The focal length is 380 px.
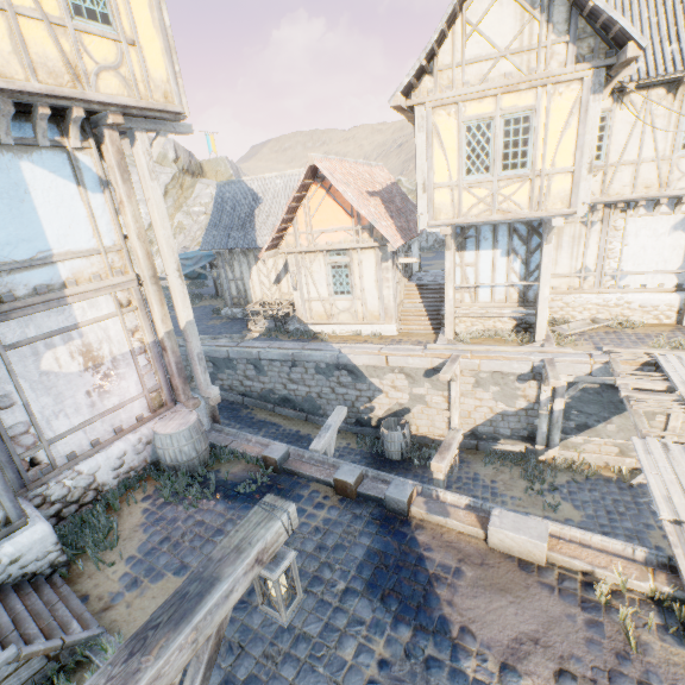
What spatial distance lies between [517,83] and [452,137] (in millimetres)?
1694

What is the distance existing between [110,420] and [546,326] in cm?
1272

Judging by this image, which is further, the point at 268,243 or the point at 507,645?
the point at 268,243

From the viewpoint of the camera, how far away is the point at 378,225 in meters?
12.1

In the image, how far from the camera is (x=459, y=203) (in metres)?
10.3

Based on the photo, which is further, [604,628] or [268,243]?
[268,243]

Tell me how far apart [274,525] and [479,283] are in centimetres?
1166

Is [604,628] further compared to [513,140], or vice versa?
[513,140]

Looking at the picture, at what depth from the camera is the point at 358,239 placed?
1336 cm

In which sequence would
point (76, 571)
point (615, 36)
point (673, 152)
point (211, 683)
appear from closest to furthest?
point (211, 683) → point (76, 571) → point (615, 36) → point (673, 152)

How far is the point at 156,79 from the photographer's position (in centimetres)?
711

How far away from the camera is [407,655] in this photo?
14.5ft

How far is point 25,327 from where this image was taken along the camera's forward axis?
615cm

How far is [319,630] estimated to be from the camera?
4.77 m

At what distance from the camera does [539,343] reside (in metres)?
11.8

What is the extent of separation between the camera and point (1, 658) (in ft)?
13.3

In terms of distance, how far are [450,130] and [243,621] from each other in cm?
1105

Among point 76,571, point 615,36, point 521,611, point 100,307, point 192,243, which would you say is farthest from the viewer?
point 192,243

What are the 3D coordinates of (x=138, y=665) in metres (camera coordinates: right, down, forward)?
(-1.01, 1.60, 1.85)

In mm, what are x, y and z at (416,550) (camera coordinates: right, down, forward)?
(1110, 3115, 5723)

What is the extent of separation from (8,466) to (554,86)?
1322 centimetres

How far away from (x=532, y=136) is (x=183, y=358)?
46.8 feet

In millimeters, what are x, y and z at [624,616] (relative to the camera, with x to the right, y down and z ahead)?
(3311, 3216, 4529)
